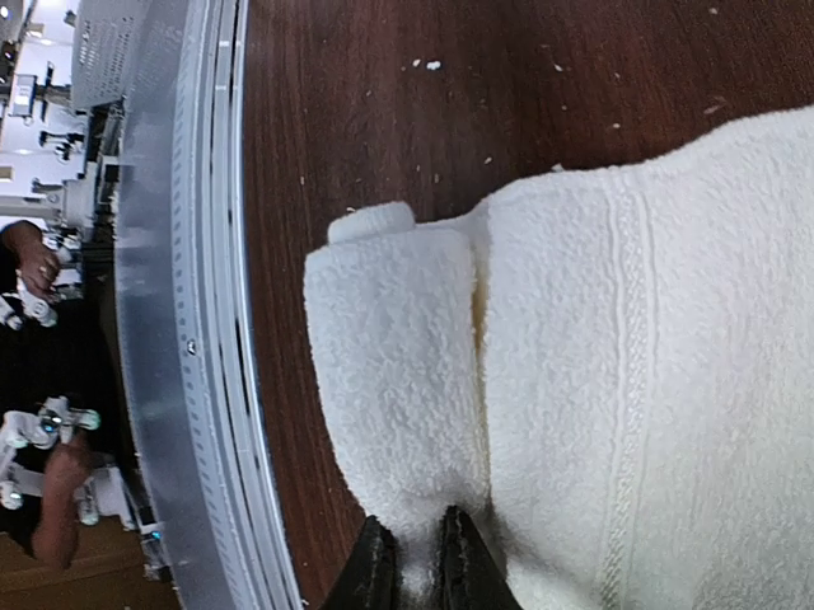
(1) Would a person carrying the half-rolled cream towel near column 388, row 286 over to the white towel near column 645, row 291 have to move it toward the right or the left side of the photo?
Solution: Right
(2) For the gripper to avoid the white towel near column 645, row 291, is the correct image-space direction down or up?
Solution: Down
